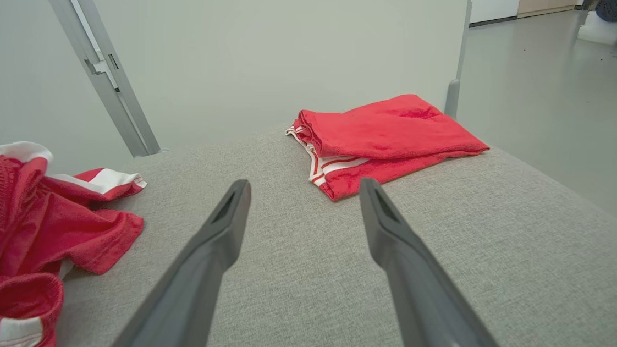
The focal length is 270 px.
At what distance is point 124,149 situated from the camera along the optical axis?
0.70 meters

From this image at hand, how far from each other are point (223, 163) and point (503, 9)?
3.65 meters

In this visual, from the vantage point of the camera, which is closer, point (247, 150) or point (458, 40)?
point (247, 150)

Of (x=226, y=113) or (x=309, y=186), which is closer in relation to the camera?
(x=309, y=186)

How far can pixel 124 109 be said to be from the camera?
0.65 meters

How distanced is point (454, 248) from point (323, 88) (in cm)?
64.4

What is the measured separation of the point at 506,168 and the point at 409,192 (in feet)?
0.38

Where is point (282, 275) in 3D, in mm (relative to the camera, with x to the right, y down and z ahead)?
(-21, 79, 214)

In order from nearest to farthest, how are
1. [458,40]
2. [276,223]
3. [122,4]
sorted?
[276,223], [122,4], [458,40]

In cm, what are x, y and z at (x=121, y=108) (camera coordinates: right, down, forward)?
(-47.2, -16.4, 65.0)

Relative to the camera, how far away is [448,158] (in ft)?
1.07

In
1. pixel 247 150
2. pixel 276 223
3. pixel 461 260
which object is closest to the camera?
pixel 461 260

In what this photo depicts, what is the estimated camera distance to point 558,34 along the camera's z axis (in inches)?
98.18

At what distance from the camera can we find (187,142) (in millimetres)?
743

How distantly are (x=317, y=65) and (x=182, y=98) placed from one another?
372 mm

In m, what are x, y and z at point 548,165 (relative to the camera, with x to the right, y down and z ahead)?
(0.986, -0.032, 1.138)

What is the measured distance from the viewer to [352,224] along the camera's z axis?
249 mm

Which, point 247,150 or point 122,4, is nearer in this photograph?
point 247,150

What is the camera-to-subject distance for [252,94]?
730 millimetres

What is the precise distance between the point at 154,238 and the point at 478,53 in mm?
2873

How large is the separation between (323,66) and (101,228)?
0.67 meters

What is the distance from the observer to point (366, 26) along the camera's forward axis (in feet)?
2.40

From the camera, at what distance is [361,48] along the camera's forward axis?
0.76m
